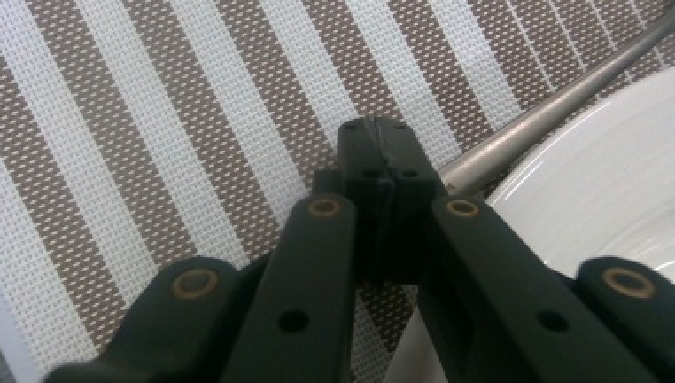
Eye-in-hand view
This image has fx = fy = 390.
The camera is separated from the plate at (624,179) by 10.6 centimetres.
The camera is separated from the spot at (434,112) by 12.0 centimetres.
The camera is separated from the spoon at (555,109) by 12.1 centimetres.
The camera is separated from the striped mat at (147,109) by 11.0 centimetres.
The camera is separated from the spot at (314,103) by 11.7 centimetres.
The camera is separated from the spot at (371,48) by 11.9 centimetres.
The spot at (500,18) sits 12.4 centimetres from the camera.
